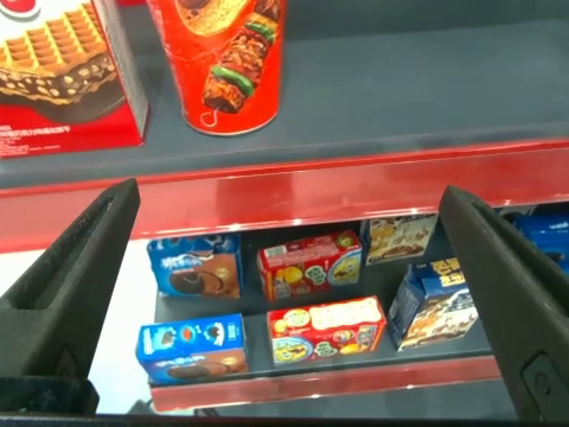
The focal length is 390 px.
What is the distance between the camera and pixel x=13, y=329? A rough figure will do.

3 inches, roughly.

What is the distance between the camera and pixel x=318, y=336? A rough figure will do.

18 inches, roughly.

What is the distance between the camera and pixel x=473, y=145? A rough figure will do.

9 inches, roughly.

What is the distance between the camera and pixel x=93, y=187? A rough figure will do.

9 inches, roughly.

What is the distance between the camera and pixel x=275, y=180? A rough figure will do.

9 inches, roughly.

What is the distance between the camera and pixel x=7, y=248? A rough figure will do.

9 inches, roughly.

